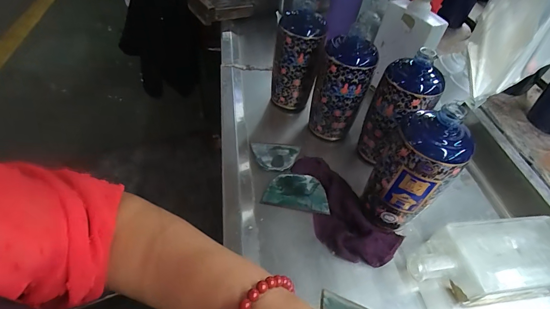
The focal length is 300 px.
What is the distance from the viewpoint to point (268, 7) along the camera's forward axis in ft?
2.66

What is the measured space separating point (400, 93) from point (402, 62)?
0.05 metres

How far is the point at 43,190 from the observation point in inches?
9.26

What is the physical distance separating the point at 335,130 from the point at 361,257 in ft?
0.71

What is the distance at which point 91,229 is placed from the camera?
9.86 inches

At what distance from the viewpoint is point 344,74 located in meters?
0.44

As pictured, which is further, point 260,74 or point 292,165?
point 260,74

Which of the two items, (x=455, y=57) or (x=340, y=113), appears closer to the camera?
(x=340, y=113)

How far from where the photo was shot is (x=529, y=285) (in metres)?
0.35

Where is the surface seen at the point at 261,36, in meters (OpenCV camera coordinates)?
(-0.037, -0.314, 0.809)

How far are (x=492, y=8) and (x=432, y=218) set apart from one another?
0.29 metres

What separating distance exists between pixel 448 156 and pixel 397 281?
179 millimetres

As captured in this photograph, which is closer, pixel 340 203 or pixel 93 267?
pixel 93 267

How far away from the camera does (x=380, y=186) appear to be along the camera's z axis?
0.39m

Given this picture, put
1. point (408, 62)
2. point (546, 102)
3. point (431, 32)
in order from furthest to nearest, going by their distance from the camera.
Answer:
point (546, 102)
point (431, 32)
point (408, 62)

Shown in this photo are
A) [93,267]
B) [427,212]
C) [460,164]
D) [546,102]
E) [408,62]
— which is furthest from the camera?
[546,102]

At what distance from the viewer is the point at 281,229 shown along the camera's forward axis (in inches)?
16.39

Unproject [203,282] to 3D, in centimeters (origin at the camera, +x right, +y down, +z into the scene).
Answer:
(-5.3, 9.4, 22.3)

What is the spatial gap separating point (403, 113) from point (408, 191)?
119 millimetres

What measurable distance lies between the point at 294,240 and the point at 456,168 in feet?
0.70

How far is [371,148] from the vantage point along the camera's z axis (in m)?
0.49

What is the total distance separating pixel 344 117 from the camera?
19.57 inches

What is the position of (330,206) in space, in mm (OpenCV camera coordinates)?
(80, 75, 434)
